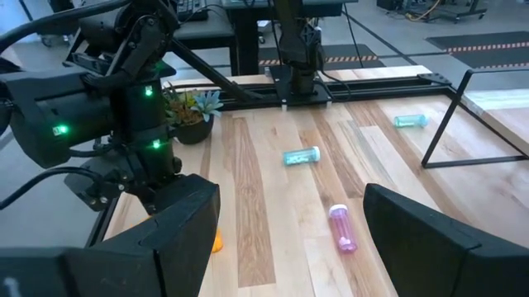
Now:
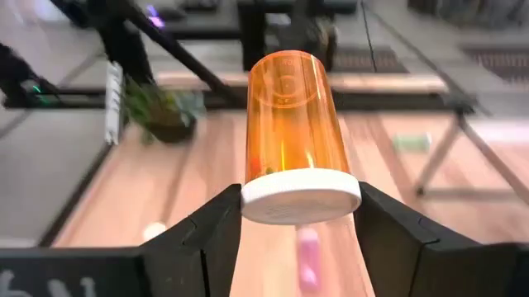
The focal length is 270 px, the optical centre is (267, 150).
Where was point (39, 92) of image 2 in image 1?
hidden
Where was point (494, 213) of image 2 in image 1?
[491, 175]
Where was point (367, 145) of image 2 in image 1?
[371, 128]
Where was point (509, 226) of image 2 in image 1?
[505, 184]
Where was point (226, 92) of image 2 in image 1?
[236, 94]
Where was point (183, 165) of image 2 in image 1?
[207, 161]
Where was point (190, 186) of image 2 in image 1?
[219, 178]
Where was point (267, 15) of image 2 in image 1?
[258, 19]
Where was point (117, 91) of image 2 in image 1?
hidden
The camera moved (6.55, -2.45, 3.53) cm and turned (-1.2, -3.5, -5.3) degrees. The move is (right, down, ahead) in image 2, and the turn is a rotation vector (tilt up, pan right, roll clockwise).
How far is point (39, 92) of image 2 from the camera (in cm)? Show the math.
Match in image 1: hidden, so can't triangulate
Depth ≈ 59.6 cm
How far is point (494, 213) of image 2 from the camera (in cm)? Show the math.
Match in image 1: (491, 175)
Lens distortion: small
Without the rotation = (491, 175) rotated by (1.2, 3.5, 5.3) degrees = (516, 193)
Disparity in x = 516 - 494 = 22 px
Pixels from centre = 516 - 267 = 249 px
Depth = (focal length × move right - pixels from centre × move ahead) / disparity = (270 × 6.55 - 249 × 3.53) / 22 = (1768.5 - 878.97) / 22 = 889.53 / 22 = 40.4 cm
